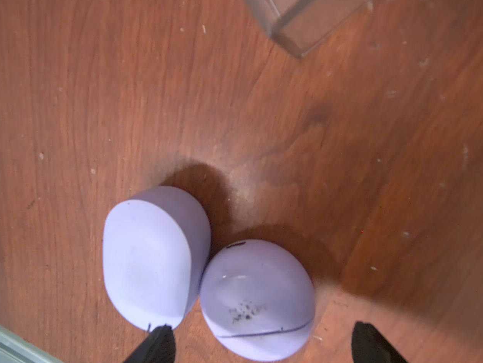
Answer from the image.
(1) If a grasp were aimed at the exact centre of this view, on which side of the oval lavender case at (x=152, y=263) would the gripper close, left or right?
Solution: Right.
(2) If this photo were rotated 180 degrees, which side would the oval lavender case at (x=152, y=263) be on, left or right?
Solution: Right.
